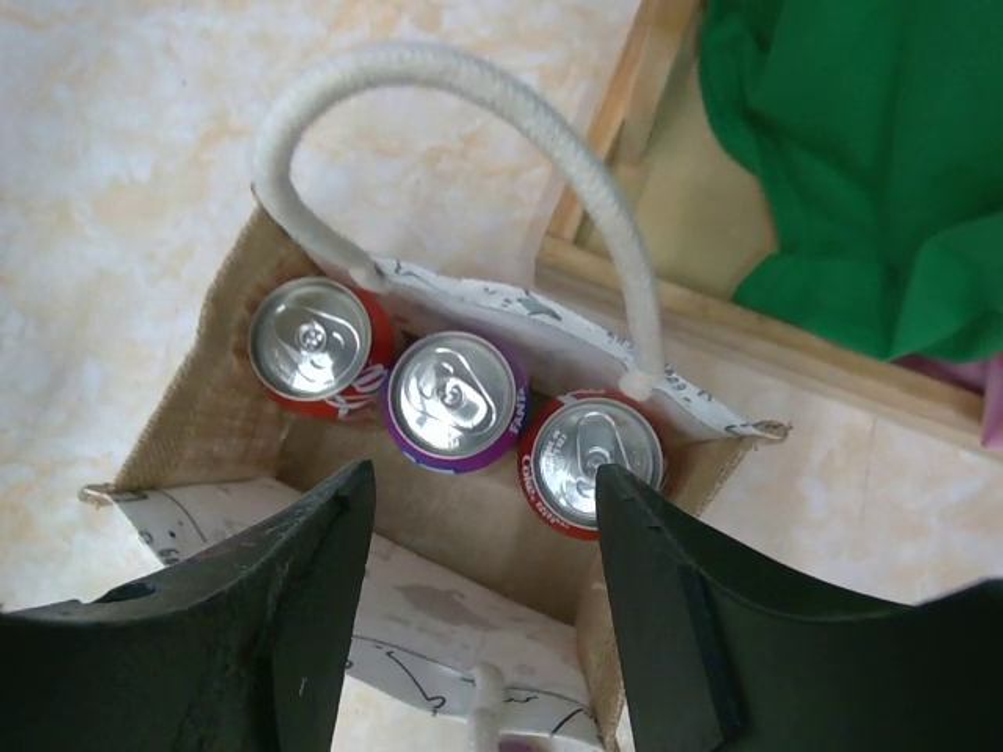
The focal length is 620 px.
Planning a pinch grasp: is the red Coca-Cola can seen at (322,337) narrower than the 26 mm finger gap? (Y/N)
N
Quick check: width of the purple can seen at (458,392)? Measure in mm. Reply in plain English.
The width across the purple can seen at (458,392) works out to 60 mm.
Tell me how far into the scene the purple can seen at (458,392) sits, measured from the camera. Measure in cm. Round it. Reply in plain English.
The range from the camera to the purple can seen at (458,392) is 26 cm.
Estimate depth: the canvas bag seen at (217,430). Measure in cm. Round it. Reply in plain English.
Relative to the camera, the canvas bag seen at (217,430) sits at a depth of 26 cm.
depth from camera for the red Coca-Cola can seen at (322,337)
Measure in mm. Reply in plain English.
In camera coordinates, the red Coca-Cola can seen at (322,337) has a depth of 263 mm.
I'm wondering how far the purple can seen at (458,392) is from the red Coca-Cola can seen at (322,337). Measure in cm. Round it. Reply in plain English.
In the real scene, the red Coca-Cola can seen at (322,337) and the purple can seen at (458,392) are separated by 6 cm, point to point.
